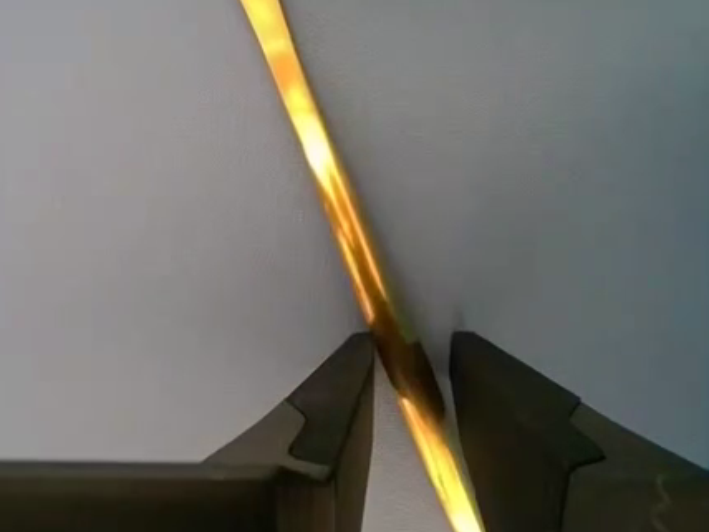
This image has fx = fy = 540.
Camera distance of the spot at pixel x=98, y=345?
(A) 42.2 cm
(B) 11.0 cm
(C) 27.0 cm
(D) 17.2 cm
B
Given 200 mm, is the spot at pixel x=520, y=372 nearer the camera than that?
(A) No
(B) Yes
B
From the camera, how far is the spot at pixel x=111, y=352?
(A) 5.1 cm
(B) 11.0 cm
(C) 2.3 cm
B
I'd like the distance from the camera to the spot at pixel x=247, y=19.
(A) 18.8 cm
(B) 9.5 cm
B
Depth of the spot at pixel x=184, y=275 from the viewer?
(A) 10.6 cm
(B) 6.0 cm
A
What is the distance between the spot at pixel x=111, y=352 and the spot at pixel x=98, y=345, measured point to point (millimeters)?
3 mm
